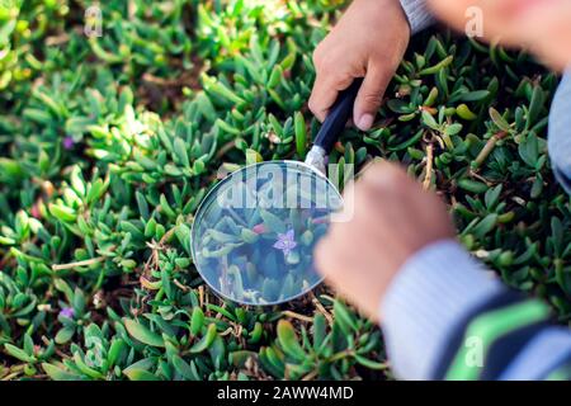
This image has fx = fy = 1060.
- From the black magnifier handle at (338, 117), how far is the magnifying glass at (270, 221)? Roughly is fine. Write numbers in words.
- Seven centimetres
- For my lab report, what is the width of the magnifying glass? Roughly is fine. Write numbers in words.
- Eight centimetres
